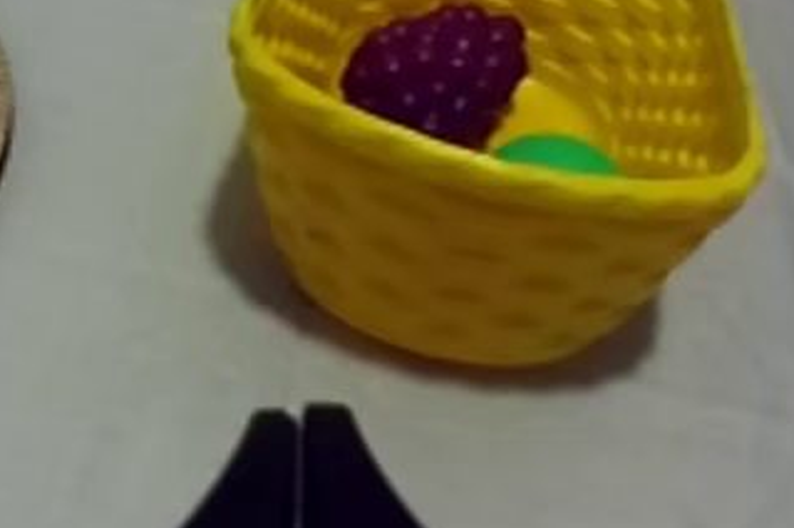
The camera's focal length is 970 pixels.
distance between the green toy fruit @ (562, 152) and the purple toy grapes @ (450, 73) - 6.6 centimetres
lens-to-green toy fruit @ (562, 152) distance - 34.6 centimetres
